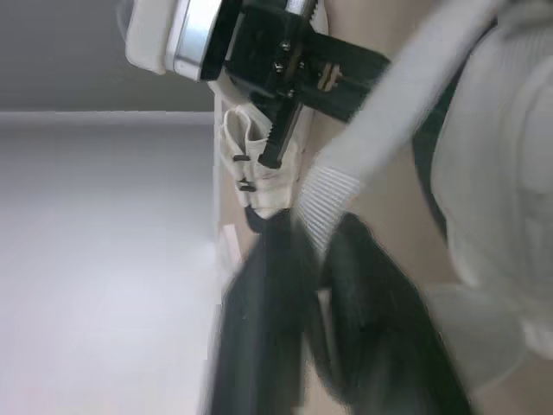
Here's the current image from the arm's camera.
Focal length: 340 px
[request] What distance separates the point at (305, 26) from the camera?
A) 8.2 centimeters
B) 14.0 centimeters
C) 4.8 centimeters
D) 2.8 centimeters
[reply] B
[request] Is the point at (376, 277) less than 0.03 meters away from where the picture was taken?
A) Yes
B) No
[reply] B
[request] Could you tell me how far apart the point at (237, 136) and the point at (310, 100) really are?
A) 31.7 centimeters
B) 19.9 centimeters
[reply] B
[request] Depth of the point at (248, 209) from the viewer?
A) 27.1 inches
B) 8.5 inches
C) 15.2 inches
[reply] C
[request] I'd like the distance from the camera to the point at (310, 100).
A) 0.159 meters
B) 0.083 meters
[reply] A
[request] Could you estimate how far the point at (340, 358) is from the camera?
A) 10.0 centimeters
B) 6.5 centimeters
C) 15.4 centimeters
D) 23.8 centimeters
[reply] B
